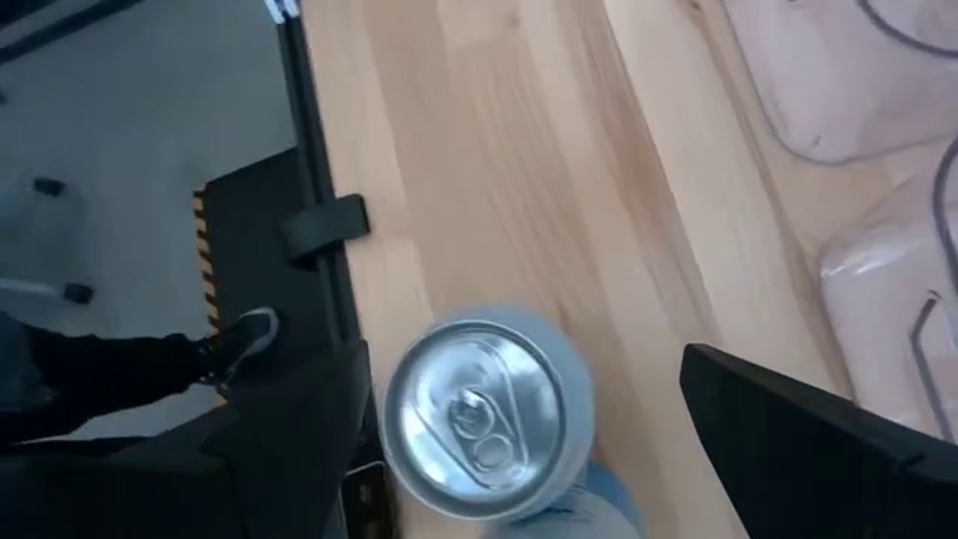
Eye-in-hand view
fingertip distance (the plain silver-topped can)	0.037 m
